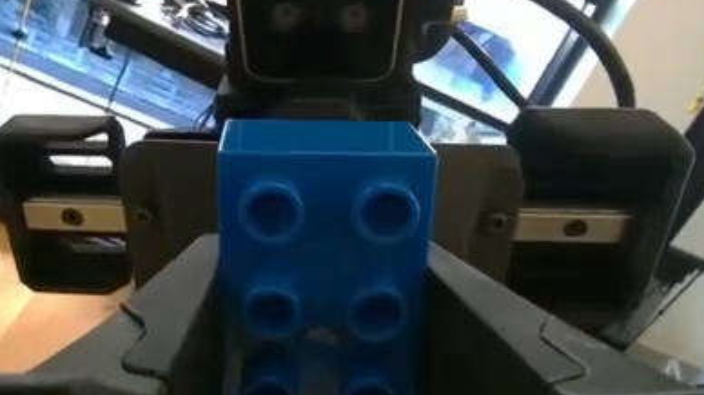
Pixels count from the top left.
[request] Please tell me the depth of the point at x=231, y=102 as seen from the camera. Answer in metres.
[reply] 0.17 metres.
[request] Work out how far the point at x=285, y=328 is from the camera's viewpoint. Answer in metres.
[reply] 0.09 metres.
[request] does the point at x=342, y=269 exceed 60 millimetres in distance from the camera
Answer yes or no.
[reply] Yes.
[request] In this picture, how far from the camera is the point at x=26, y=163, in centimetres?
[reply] 16 centimetres.
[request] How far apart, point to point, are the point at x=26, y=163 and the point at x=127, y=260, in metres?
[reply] 0.05 metres.
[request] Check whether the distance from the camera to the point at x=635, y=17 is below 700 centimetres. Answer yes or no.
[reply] Yes.
